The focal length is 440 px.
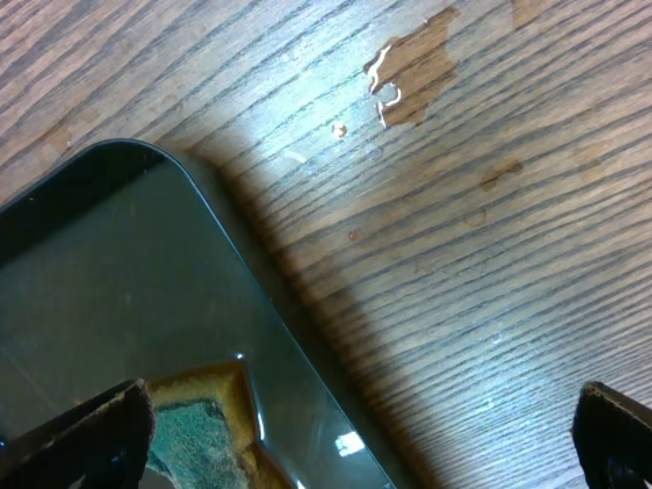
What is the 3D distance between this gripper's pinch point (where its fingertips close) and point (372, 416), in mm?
119

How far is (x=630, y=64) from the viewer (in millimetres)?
153

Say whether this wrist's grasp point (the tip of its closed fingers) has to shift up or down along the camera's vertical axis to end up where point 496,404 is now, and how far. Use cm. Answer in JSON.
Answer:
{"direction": "down", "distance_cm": 3.9}

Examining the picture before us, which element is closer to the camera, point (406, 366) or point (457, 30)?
point (457, 30)

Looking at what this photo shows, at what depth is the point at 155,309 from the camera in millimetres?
203

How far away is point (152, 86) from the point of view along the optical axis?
0.179 metres

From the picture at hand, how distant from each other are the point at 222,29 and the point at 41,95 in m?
0.080

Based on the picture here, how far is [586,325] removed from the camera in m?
0.181

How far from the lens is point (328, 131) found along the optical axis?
0.174 meters

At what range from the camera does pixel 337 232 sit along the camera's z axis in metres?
0.185

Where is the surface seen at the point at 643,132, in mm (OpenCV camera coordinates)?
(122, -43, 158)

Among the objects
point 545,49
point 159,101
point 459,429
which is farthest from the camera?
point 459,429

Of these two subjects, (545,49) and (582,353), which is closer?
(545,49)

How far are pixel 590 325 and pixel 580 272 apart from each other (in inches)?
0.99

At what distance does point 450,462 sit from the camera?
0.208 meters

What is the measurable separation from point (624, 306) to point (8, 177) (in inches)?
10.52

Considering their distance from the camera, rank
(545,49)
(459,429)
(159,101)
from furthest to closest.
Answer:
(459,429) → (159,101) → (545,49)

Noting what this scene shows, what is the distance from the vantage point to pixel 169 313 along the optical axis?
0.202 m

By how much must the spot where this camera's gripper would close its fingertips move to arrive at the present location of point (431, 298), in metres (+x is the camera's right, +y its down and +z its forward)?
(0.038, -0.011, 0.092)

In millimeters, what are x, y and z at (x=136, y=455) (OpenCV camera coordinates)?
(-39, 43, 93)

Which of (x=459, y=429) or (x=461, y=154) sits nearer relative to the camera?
(x=461, y=154)

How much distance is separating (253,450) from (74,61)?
0.590ft

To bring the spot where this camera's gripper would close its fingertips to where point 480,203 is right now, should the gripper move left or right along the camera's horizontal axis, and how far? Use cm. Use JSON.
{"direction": "right", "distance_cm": 5.5}

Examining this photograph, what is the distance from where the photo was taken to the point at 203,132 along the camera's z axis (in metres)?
0.181

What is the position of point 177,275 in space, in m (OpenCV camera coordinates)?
(-0.064, 0.013, 0.197)

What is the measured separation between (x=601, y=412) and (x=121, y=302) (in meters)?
0.189

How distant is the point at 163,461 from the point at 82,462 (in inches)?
5.32
